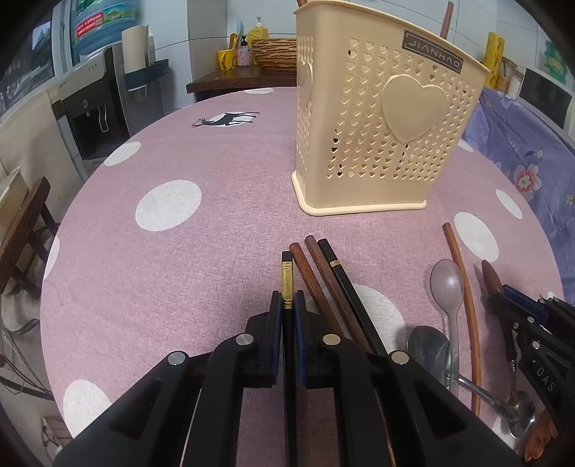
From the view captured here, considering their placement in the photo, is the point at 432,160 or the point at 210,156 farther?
the point at 210,156

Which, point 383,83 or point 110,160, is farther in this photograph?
point 110,160

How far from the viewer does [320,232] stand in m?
0.166

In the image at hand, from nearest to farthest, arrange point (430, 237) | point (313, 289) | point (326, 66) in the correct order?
point (326, 66), point (313, 289), point (430, 237)

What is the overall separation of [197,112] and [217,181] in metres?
0.249

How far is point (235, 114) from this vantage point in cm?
32.3

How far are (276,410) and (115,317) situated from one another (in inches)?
4.78

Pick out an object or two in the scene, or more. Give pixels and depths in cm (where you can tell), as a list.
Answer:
- cream plastic utensil holder (381,119): 11.2 cm
- woven basket (273,54): 54.1 cm
- gold band (286,277)
- pink cloth (180,252): 15.0 cm
- water dispenser (93,108)

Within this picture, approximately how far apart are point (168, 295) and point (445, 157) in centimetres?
23.7

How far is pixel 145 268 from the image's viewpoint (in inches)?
5.45

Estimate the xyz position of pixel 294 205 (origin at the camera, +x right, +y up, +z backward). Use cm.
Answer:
(0.6, 3.0, -18.3)

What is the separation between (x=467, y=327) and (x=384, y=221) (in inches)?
4.47

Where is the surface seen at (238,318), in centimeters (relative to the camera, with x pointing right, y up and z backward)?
(-2.9, -4.6, -12.3)

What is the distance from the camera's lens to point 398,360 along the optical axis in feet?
0.205

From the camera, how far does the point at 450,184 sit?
227 mm

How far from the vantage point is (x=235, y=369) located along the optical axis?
6.2 cm

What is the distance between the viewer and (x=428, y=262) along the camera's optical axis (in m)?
0.151

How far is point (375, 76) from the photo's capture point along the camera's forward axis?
0.088 m
